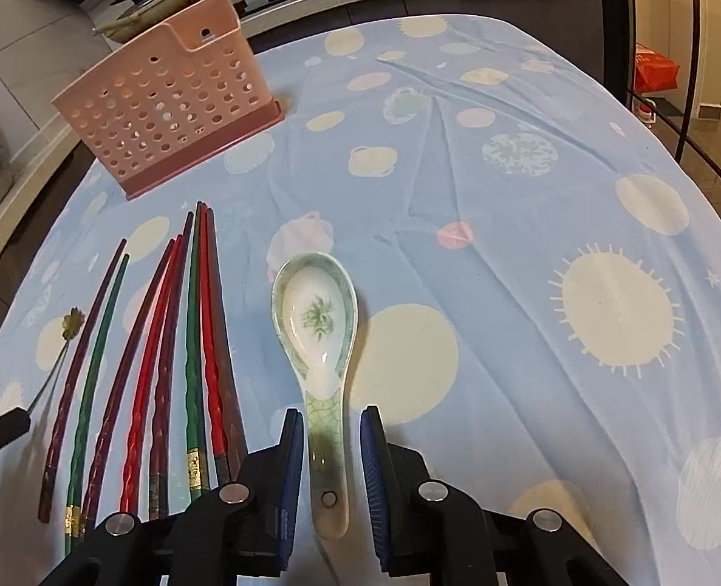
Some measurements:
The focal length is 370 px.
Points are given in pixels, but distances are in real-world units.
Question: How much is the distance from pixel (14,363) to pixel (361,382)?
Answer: The distance of pixel (14,363) from pixel (361,382) is about 34.5 centimetres.

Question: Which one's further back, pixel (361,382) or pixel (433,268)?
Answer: Ranking pixel (361,382) and pixel (433,268) by depth, the farther comes out as pixel (433,268).

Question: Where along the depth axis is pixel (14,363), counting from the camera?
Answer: From where the picture was taken, pixel (14,363) is about 24.3 centimetres away.

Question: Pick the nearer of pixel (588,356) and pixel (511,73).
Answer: Looking at pixel (588,356) and pixel (511,73), the camera sits closer to pixel (588,356).

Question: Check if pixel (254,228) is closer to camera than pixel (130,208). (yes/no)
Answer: yes

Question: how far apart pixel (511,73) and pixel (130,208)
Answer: Going straight from pixel (511,73) to pixel (130,208) covers 39.0 centimetres.

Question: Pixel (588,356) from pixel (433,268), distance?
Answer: The distance from pixel (588,356) to pixel (433,268) is 8.3 centimetres.

